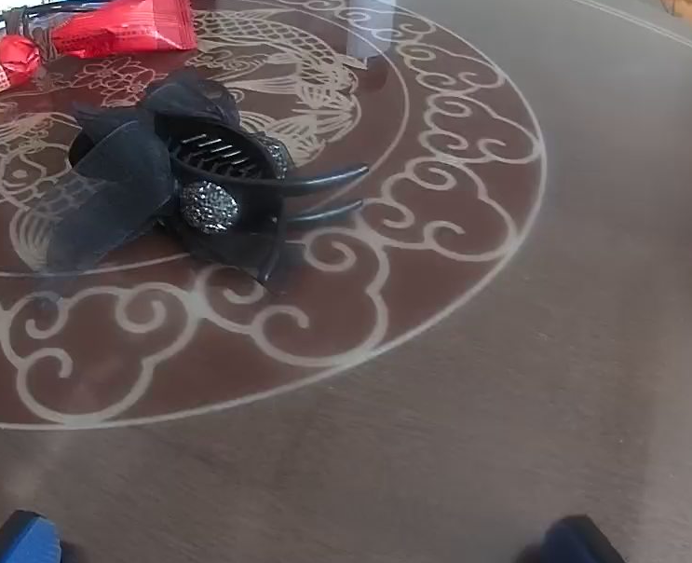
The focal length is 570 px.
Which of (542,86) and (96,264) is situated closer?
(96,264)

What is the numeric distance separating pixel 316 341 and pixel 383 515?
4.8 centimetres

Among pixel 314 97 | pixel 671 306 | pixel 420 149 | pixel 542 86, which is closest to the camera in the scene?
pixel 671 306

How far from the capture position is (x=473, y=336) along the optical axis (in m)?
0.150

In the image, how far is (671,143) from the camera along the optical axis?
0.785 ft

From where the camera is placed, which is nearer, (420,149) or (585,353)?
(585,353)

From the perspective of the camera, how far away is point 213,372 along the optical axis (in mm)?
136

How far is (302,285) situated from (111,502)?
0.251ft

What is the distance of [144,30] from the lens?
24.5 cm

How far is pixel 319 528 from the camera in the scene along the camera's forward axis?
111 millimetres

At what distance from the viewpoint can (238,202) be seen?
6.12 inches

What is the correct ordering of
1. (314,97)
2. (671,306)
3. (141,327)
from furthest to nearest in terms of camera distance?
(314,97) > (671,306) > (141,327)

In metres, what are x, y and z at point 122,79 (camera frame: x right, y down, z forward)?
(-0.100, -0.096, 0.240)

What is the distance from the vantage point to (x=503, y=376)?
14.2 cm

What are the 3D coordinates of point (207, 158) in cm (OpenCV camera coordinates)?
(-4.0, -3.6, 16.1)

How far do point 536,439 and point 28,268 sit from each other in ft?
0.498

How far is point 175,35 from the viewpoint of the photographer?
25.5 cm

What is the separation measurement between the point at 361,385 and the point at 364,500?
2.9 centimetres

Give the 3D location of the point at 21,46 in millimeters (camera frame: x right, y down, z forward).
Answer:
(-149, -118, 225)

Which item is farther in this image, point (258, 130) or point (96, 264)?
point (258, 130)

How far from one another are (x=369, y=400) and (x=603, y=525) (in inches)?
2.52

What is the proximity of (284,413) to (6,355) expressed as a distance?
7.8 cm

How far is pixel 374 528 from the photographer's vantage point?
0.112m
